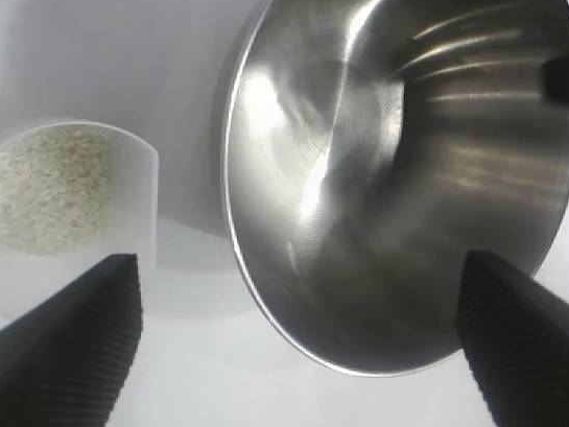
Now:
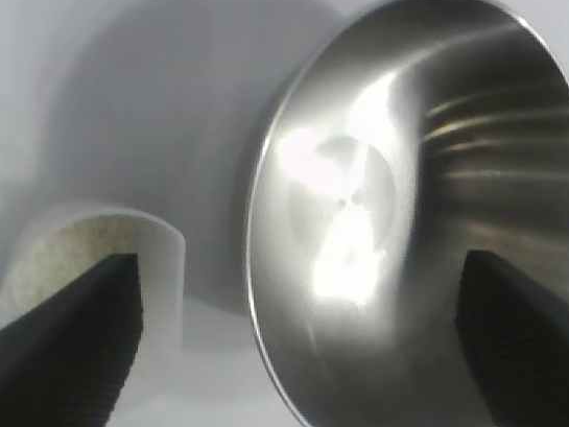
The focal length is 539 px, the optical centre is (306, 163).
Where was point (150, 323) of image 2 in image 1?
[126, 244]
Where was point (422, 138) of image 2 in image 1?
[410, 61]
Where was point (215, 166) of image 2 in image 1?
[191, 85]
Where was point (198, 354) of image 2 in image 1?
[176, 276]
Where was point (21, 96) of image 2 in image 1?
out of view
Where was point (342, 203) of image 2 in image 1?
[326, 127]
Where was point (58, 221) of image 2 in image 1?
[24, 138]
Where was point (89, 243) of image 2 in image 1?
[58, 162]
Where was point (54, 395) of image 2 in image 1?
on the gripper
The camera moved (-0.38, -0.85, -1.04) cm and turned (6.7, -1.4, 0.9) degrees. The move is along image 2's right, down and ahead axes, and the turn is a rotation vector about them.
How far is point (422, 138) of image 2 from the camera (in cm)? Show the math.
Same point in image 1: (410, 61)
Lens distortion: small
With the camera's turn undone = (410, 61) rotated by (-6.7, 1.4, -0.9) degrees = (421, 123)
Shift in y = 123 - 138 = -15 px
Pixels from centre = 123 - 163 = -40 px
Depth = (focal length * move down - pixels from centre * move ahead) / shift = (539 * (-0.85) - (-40) * (-1.04)) / (-15) = (-458.15 - 41.6) / (-15) = -499.75 / (-15) = 33.3 cm
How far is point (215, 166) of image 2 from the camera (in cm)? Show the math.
Same point in image 1: (191, 85)
Lens distortion: small
With the camera's turn undone = (191, 85) rotated by (-6.7, 1.4, -0.9) degrees = (205, 150)
Shift in y = 150 - 166 = -16 px
Pixels from centre = 150 - 163 = -13 px
Depth = (focal length * move down - pixels from centre * move ahead) / shift = (539 * (-0.85) - (-13) * (-1.04)) / (-16) = (-458.15 - 13.52) / (-16) = -471.67 / (-16) = 29.5 cm
